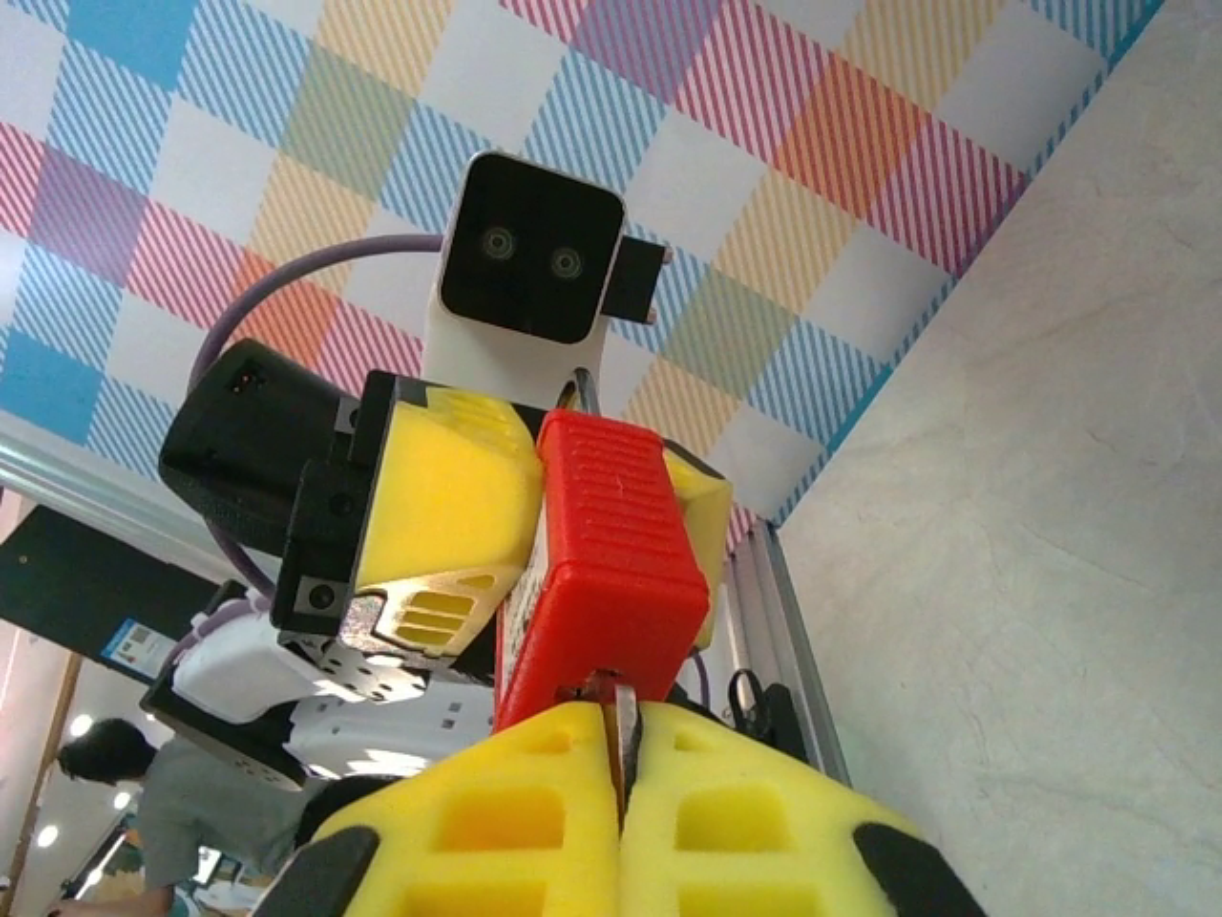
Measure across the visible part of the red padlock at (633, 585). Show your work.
Real span ≈ 2.0 cm
Edges: (547, 573), (708, 597)
Apparent span = √((708 − 547)² + (597 − 573)²) = 163 px
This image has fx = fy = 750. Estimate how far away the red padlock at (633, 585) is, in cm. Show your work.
Distance from the camera = focal length × real span ÷ apparent span = 750 × 2.0 ÷ 163 = 9.2 cm
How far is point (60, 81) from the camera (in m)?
0.588
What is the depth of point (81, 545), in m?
0.806
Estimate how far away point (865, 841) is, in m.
0.060
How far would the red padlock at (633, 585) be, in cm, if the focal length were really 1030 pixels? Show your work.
Distance from the camera = focal length × real span ÷ apparent span = 1030 × 2.0 ÷ 163 = 12.6 cm
